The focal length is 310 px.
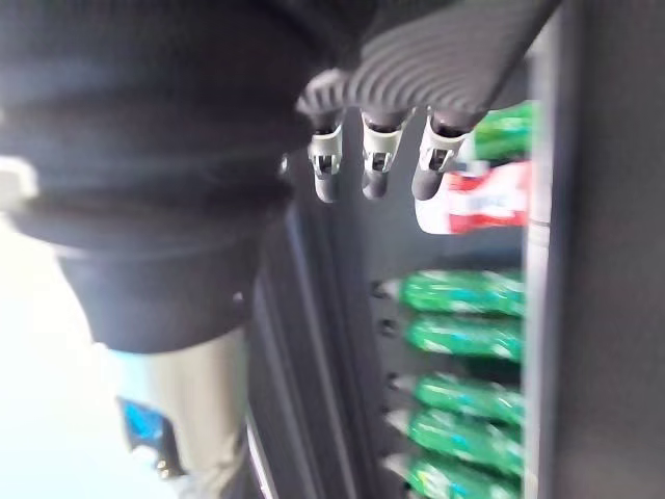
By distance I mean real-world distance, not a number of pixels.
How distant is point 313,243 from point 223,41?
0.518m

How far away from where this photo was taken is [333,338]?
62.1 cm

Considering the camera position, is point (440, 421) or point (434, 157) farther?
point (440, 421)

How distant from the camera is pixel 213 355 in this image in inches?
2.71

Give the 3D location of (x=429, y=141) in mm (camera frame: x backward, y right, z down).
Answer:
(-149, 50, -56)

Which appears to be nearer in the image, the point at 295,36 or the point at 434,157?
the point at 295,36

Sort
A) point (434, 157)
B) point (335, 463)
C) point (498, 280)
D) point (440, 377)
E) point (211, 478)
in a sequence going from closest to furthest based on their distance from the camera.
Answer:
point (211, 478), point (434, 157), point (498, 280), point (440, 377), point (335, 463)

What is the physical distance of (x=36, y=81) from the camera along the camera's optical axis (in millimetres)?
41

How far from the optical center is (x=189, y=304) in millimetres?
62

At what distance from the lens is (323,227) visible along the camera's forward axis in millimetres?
574

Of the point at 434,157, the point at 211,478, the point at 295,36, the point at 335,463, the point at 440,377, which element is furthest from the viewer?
the point at 335,463

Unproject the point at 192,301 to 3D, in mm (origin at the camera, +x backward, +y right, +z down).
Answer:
(-62, -26, 8)

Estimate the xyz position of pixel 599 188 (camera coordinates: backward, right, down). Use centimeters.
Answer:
(-22.1, 19.3, -5.1)

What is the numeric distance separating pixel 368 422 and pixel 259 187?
0.751 m

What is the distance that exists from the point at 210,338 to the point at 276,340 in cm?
46.7

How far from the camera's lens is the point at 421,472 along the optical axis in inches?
18.94

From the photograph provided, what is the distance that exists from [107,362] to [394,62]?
0.091m

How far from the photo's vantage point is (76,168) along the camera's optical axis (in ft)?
0.154

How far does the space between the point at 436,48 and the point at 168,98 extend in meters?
0.056

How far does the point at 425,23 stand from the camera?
60mm

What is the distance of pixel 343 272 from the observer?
1.996 ft

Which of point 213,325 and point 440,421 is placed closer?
point 213,325
